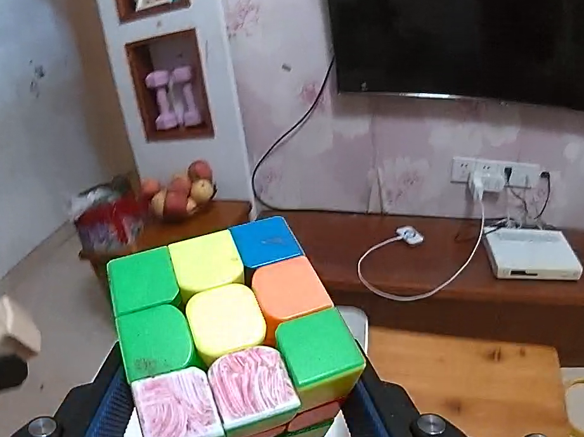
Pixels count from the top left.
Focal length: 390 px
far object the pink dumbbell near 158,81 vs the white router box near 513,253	The pink dumbbell.
